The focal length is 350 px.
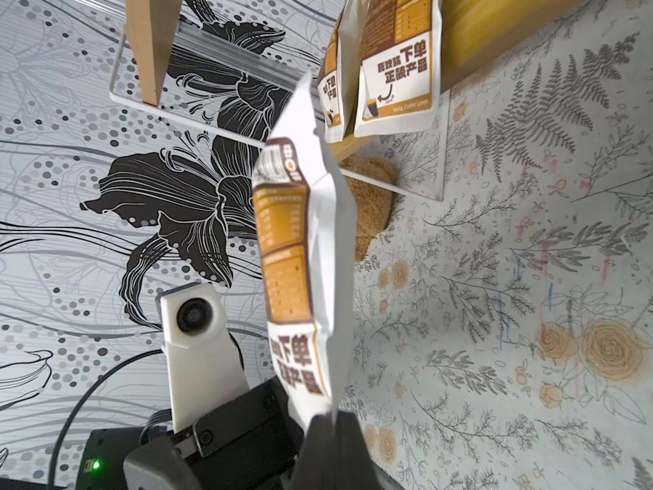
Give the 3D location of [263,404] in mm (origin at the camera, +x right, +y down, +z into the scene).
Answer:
(-40, 93, 223)

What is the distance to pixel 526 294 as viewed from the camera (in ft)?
1.007

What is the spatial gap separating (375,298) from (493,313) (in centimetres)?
21.8

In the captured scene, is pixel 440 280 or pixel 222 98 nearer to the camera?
pixel 440 280

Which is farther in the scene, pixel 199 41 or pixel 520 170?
pixel 199 41

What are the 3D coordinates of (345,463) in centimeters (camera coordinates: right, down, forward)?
(0.4, 4.3, 7.5)

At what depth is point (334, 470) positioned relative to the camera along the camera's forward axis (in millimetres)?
74

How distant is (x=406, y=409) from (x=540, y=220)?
0.257 metres

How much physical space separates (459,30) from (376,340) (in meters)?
0.402

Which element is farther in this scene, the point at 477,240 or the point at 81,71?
the point at 81,71

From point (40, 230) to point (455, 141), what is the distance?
29.27 inches

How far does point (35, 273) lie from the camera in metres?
0.657

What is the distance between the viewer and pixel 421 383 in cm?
41.1

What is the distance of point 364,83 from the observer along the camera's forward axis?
0.249 m

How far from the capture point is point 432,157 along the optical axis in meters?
0.464

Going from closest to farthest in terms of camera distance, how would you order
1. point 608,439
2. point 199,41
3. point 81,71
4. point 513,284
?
point 608,439, point 513,284, point 81,71, point 199,41

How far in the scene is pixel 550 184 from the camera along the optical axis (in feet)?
0.993

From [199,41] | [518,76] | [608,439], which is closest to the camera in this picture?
[608,439]

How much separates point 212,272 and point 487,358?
615 millimetres

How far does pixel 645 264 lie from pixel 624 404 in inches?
3.45

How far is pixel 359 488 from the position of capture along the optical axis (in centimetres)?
6.8

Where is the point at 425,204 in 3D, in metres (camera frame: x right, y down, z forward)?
(0.132, -0.051, 0.462)

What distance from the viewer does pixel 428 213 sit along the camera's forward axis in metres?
0.453
